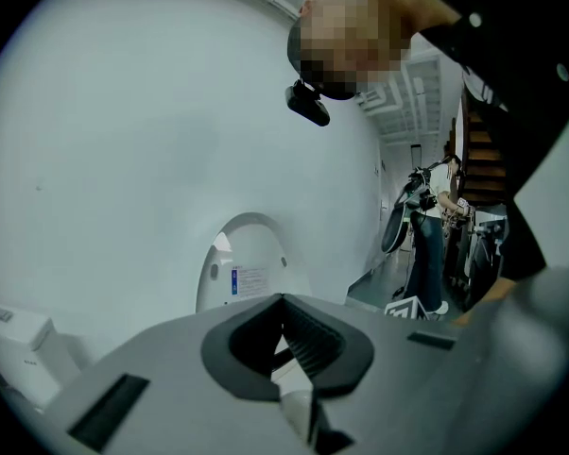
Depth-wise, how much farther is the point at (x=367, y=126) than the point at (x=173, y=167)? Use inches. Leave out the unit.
46.1
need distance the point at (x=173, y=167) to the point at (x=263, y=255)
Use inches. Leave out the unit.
15.7
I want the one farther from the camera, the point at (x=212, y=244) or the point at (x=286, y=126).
point at (x=286, y=126)
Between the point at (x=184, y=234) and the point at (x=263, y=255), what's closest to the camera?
point at (x=184, y=234)
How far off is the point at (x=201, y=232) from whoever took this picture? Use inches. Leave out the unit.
15.4
